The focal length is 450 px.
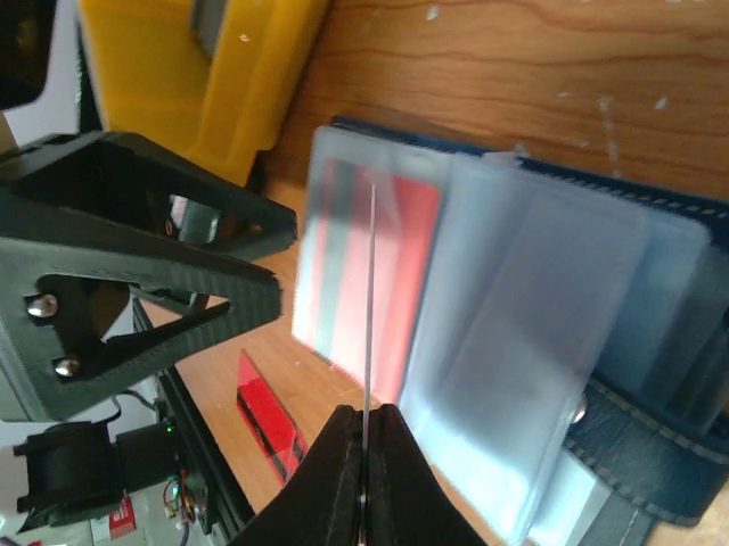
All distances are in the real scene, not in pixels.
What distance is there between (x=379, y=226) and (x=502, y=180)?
51 millimetres

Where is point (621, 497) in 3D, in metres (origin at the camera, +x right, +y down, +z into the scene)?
(0.054, 0.048, 0.093)

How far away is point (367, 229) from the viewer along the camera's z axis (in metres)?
0.160

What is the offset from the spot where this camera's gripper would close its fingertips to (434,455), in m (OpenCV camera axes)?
(0.021, 0.027, 0.047)

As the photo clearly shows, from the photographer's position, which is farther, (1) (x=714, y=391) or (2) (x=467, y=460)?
(2) (x=467, y=460)

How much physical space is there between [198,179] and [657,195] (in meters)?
0.149

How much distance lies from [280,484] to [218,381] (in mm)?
120

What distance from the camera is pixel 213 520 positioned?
0.416 m

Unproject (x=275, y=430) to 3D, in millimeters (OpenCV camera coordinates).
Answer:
(-57, 102, 283)

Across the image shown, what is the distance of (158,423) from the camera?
0.482 metres

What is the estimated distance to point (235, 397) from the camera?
342mm

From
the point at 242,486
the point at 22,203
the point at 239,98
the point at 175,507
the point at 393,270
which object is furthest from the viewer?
the point at 175,507

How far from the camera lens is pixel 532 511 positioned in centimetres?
11.3

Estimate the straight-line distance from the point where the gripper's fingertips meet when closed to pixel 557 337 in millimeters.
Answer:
47

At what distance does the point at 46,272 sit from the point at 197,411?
406 millimetres

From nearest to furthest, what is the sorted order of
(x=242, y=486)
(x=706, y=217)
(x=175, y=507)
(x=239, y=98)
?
(x=706, y=217) → (x=239, y=98) → (x=242, y=486) → (x=175, y=507)

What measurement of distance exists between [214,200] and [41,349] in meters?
0.078

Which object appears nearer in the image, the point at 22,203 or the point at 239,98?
the point at 22,203

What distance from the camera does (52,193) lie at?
136 mm

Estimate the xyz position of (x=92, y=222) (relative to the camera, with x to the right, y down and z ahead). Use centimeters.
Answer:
(-7.3, -1.3, 11.8)

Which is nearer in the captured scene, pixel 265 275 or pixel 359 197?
pixel 265 275

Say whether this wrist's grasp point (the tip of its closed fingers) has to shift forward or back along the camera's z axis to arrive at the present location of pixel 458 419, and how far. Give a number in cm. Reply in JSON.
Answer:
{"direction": "forward", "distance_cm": 3.8}

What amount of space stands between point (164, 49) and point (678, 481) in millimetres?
296

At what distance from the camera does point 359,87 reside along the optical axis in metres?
0.181

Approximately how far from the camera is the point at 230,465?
0.367 m

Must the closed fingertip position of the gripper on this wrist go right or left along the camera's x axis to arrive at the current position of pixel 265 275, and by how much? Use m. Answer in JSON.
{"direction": "left", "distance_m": 0.032}

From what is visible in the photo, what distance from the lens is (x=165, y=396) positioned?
0.524 m
